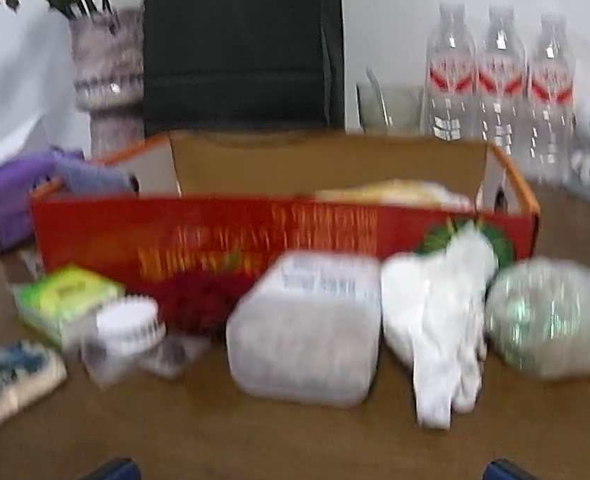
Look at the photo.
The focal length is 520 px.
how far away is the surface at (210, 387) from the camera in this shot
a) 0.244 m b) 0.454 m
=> a)
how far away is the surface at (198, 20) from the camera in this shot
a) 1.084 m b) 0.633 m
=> b)
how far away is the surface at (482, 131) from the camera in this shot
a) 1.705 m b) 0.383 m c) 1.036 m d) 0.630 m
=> d)
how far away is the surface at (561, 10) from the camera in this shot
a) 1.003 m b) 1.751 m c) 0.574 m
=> c)
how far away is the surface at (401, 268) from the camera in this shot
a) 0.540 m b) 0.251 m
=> b)
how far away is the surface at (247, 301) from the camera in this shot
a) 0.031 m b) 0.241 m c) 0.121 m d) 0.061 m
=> b)
